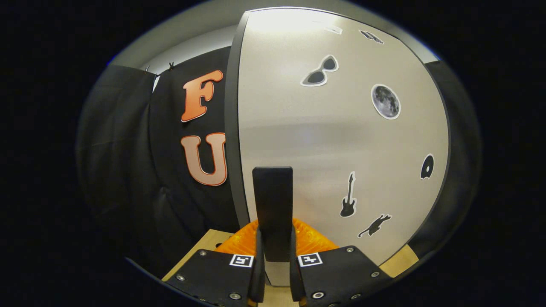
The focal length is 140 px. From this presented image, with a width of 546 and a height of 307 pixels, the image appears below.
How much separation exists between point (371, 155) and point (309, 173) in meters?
0.075

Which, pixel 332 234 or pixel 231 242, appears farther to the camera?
pixel 332 234

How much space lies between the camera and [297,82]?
0.389 feet

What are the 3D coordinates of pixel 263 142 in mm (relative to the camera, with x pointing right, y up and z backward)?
(-10, 16, -132)

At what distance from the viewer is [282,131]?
0.423 ft

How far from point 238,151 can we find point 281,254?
12.8cm

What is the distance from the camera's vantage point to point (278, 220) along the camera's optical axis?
9.9 cm

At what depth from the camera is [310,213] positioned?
14.0 cm

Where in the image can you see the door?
(386, 101)

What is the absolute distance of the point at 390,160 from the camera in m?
0.118

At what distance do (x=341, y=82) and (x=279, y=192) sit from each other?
0.139 metres

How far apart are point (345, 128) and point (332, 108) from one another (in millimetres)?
27

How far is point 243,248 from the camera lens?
74 millimetres

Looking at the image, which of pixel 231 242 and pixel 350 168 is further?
pixel 350 168

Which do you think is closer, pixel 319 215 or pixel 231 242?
pixel 231 242

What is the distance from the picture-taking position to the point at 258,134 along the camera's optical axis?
0.431 feet

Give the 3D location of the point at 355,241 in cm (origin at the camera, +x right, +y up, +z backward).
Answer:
(12.1, -14.2, -13.9)

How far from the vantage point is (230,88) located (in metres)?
0.127
